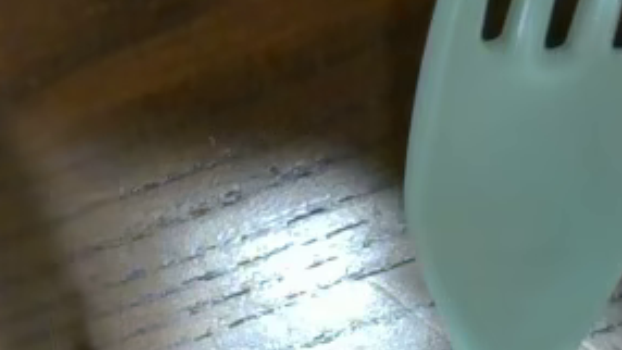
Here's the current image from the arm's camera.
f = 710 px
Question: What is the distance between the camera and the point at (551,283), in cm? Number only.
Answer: 8.0

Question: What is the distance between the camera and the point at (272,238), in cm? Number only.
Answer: 8.4

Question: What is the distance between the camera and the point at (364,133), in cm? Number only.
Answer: 7.7

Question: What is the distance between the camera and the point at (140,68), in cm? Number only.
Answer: 7.7

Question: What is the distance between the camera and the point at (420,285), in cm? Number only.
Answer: 8.5

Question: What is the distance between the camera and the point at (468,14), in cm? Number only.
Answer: 6.9

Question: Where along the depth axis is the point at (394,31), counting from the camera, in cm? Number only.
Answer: 7.2

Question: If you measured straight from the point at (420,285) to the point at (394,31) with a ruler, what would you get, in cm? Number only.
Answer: 3.1

